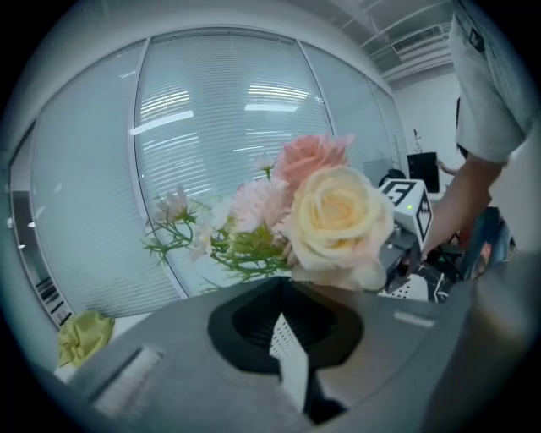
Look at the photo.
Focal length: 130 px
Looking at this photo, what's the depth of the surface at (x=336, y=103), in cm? 73.2 centimeters
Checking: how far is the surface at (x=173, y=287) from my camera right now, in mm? 440 millimeters
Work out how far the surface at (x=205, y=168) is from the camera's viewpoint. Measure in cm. 48.5 centimeters
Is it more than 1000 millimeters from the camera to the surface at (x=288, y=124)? No
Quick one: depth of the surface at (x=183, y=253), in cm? 47.1 centimeters
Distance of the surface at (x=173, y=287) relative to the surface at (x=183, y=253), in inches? 7.0 inches
